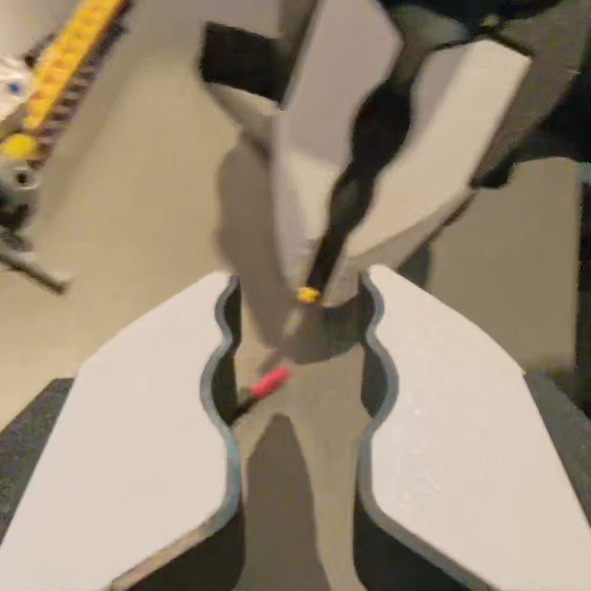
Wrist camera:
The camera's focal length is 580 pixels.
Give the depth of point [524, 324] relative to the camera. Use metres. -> 0.259 metres.
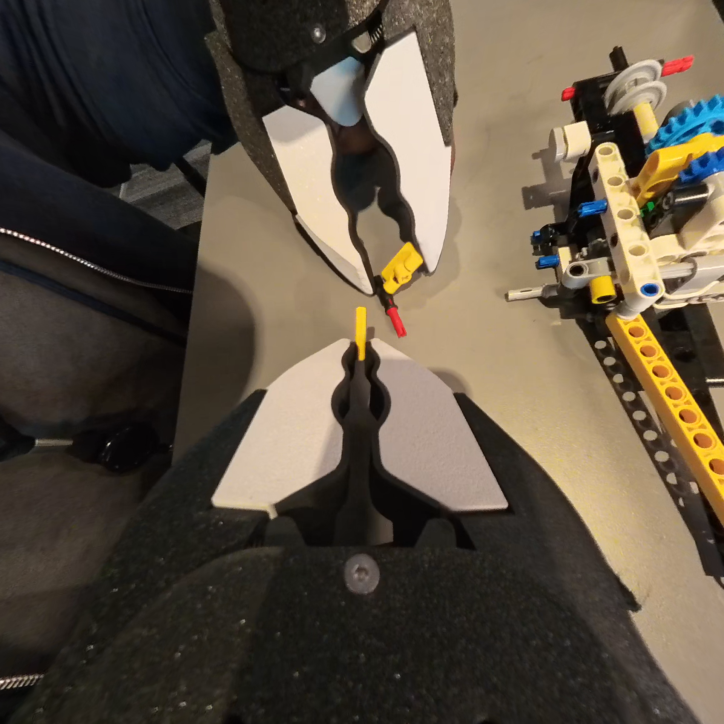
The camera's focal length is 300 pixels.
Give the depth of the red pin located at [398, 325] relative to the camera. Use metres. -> 0.162 metres.
